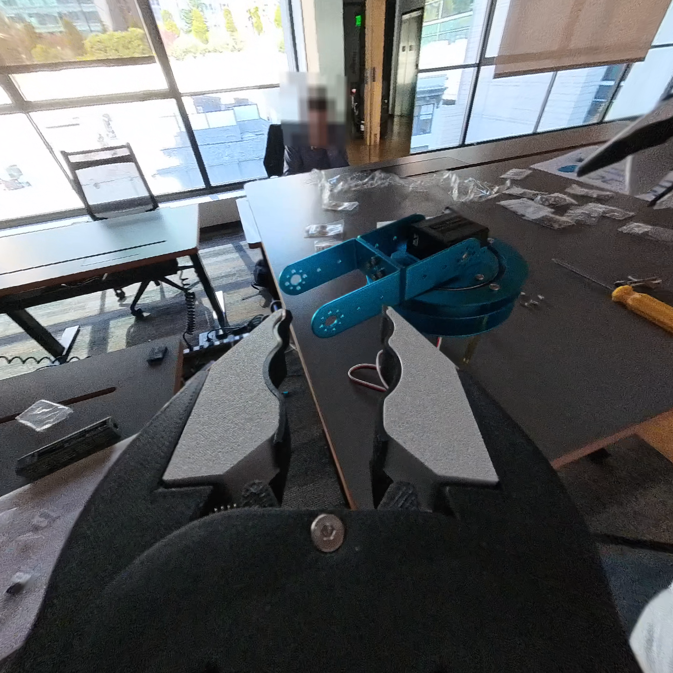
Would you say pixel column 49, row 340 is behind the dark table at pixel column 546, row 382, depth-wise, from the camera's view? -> yes
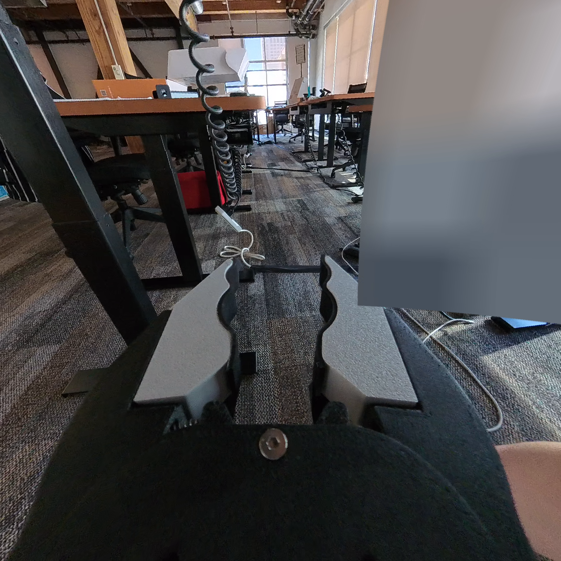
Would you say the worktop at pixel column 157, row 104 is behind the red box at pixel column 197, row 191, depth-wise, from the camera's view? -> no
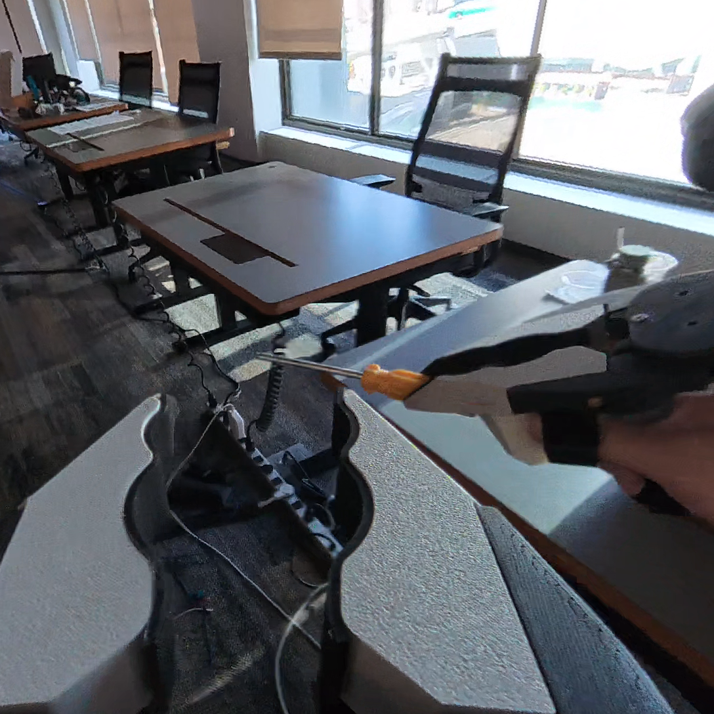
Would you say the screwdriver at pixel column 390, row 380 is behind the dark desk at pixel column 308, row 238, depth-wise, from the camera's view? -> no
